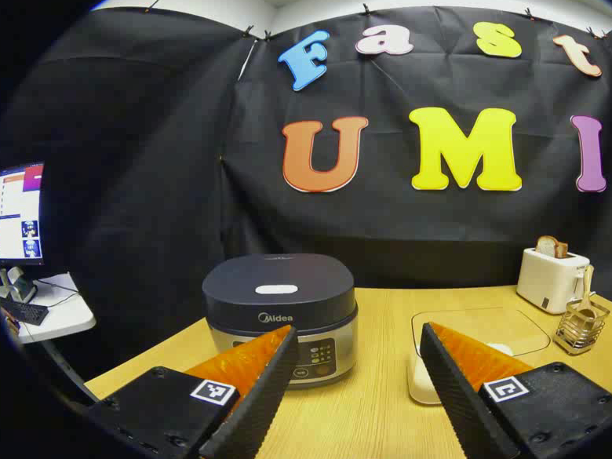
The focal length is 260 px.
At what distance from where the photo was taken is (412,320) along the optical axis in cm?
47.3

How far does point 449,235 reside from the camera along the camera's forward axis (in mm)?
596

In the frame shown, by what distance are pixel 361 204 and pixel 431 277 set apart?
1.076 feet

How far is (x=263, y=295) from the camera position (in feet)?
0.84

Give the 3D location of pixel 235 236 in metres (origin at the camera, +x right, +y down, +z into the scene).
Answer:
(-0.273, 0.031, 0.934)

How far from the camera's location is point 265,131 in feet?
2.90

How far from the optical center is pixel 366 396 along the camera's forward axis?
25.5 centimetres

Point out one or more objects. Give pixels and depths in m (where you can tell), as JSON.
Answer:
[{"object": "white toaster", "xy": [551, 277], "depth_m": 0.334}, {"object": "rice cooker", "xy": [280, 309], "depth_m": 0.236}, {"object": "wooden table", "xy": [365, 410], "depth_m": 0.226}, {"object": "wooden spoon", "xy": [587, 289]}, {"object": "small white side table", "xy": [56, 307]}, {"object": "wire chopstick holder", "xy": [581, 326]}]

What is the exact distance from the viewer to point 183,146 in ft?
2.71

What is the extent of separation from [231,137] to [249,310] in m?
0.89

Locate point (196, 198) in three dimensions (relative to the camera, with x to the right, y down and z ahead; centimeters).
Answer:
(-42.3, -12.9, 87.8)

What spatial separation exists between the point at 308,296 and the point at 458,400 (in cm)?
19.9

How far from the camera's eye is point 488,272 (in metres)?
0.57

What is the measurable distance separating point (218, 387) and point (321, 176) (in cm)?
75.6

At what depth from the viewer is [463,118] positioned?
1.744ft

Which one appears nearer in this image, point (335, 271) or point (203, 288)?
point (203, 288)

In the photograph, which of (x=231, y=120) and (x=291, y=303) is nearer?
(x=291, y=303)

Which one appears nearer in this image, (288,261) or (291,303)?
(291,303)
